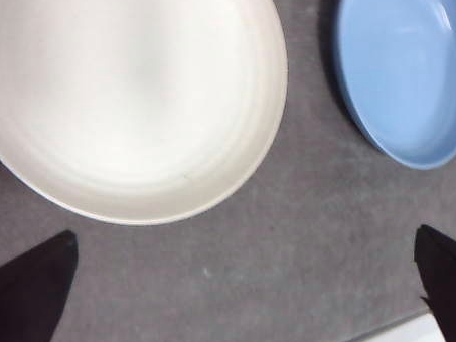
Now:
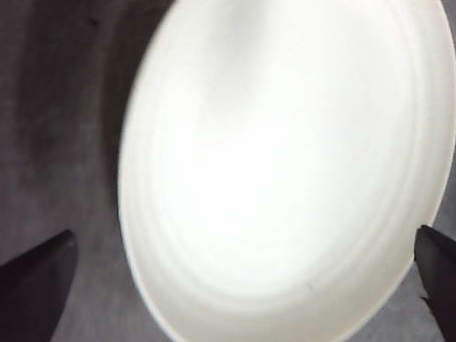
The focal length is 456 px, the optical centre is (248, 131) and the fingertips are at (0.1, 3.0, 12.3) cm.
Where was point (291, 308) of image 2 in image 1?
[170, 192]
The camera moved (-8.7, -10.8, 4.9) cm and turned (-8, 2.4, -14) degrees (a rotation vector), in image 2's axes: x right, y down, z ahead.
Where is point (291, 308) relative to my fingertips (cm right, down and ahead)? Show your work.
Match in image 1: (170, 192)
Lens distortion: small
With the camera's turn undone = (170, 192) rotated by (8, -2.4, 14) degrees = (146, 106)
Parallax in y = 106 - 308 = -202 px
Pixels from centre = 106 - 131 = -25 px
Depth = (focal length × move down - pixels from centre × move ahead) / parallax = (456 × (-10.8) - (-25) × 4.9) / (-202) = (-4924.8 - (-122.5)) / (-202) = -4802.3 / (-202) = 23.8 cm
Right of the camera = (x - centre x) × depth / focal length = (291 - 248) × 23.8 / 456 = 2.2 cm
Down from the camera = (y - centre y) × depth / focal length = (308 - 131) × 23.8 / 456 = 9.2 cm
From the fingertips = (right, down, depth) - fingertips = (2.2, 9.2, 23.8) - (0.1, 3.0, 12.3) = (2.1, 6.2, 11.5) cm
If I closed now, would that point be between the fingertips? no
